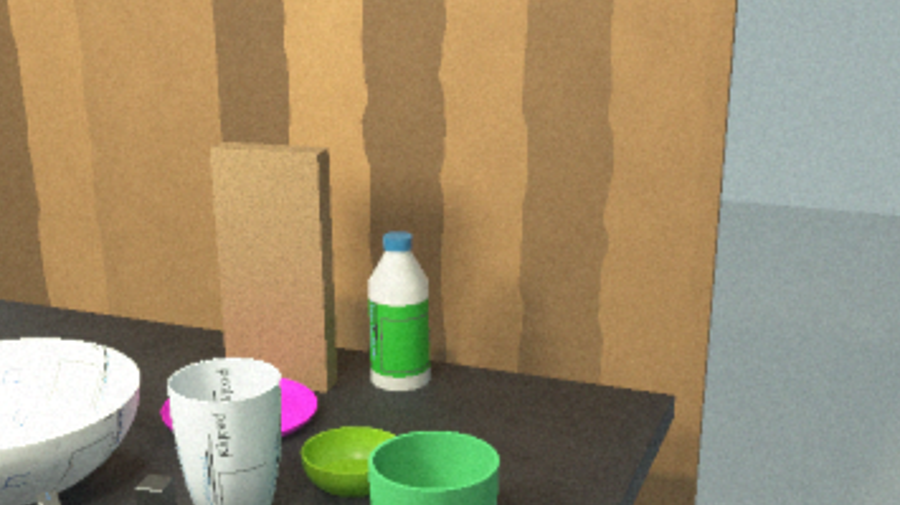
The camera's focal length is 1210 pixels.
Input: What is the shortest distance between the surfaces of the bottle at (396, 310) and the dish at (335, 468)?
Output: 15.3 centimeters.
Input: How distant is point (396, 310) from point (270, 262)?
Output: 13.8 centimeters.
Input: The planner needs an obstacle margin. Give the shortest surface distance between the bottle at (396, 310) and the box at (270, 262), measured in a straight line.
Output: 3.6 centimeters.
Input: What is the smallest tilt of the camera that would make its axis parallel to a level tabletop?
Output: 17°.
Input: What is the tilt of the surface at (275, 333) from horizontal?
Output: 90°.
